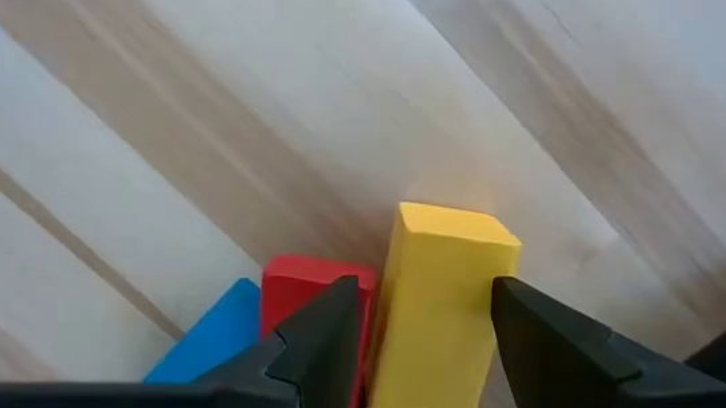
How far from the camera would you say the upright yellow bar at (436, 312) is? Answer in centimeters.
=> Approximately 10.5 centimeters.
How far into the scene is the red bar at (302, 286), counting from the camera? Answer in centimeters.
=> Approximately 10.9 centimeters.
For this image, determine the depth of the point at (342, 108). Answer in centimeters.
=> Approximately 12.3 centimeters.
